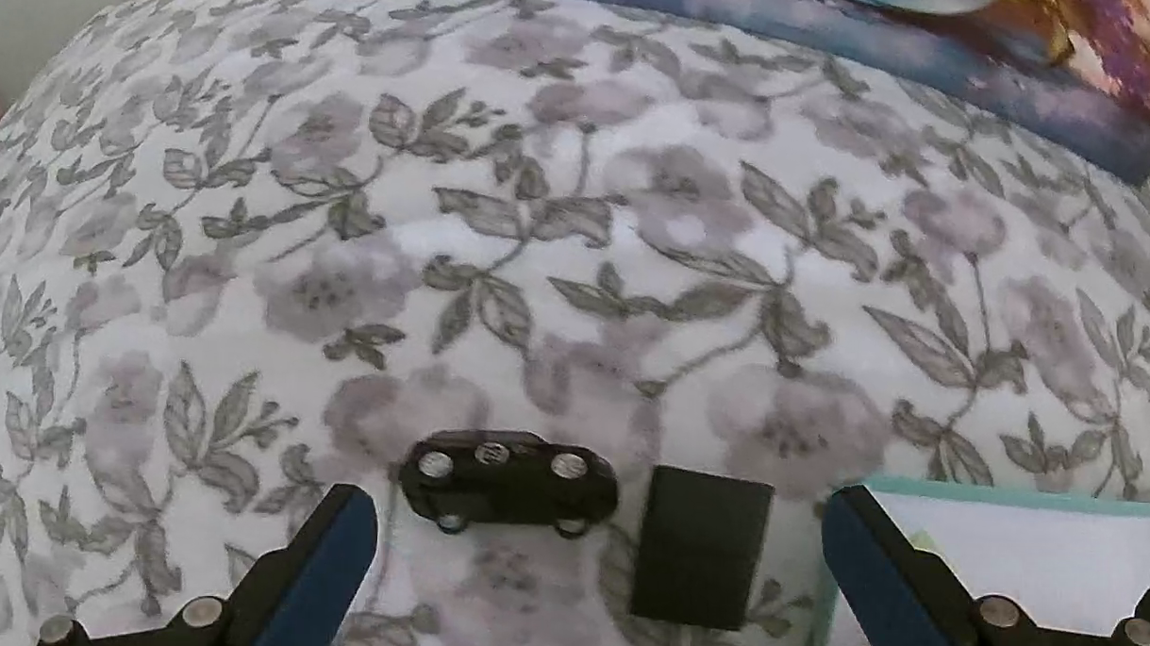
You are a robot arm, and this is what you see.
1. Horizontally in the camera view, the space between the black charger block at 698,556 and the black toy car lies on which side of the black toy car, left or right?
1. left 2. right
2
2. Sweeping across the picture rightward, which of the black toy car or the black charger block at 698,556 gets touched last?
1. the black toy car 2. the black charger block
2
